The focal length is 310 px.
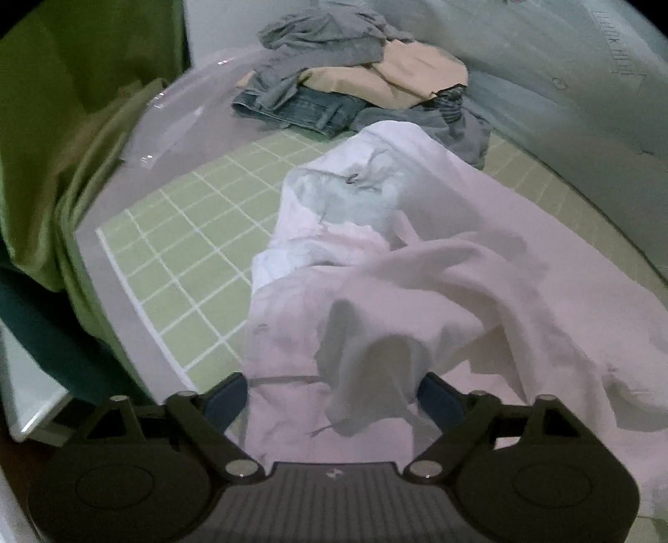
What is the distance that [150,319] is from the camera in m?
0.227

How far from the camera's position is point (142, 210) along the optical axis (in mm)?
291

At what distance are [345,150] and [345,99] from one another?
6.55 inches

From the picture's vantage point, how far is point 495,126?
0.491 m

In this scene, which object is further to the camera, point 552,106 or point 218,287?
point 552,106

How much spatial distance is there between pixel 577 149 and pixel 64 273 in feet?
2.807

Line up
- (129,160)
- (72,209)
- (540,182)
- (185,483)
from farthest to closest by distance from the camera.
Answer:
(540,182)
(129,160)
(72,209)
(185,483)

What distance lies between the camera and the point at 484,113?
1.613 feet

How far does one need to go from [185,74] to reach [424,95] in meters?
0.407

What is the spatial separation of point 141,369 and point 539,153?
68.8 centimetres

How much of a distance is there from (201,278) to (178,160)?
8.20 inches

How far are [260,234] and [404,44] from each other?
17.36 inches

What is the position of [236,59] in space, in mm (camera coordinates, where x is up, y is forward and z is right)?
(460, 439, -176)

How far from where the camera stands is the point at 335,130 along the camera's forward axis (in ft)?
1.240

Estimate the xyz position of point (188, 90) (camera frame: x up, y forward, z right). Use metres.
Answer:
(0.359, 0.398, -0.239)

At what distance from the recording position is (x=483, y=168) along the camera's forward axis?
396mm

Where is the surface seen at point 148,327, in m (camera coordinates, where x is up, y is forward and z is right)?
(-0.020, 0.223, -0.148)

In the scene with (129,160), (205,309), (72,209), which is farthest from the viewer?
(129,160)

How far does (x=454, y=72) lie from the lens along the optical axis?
40.2cm

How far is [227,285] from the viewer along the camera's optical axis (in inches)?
9.82

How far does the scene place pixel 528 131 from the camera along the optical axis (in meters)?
0.441

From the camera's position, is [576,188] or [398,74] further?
[576,188]

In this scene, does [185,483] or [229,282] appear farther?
[229,282]
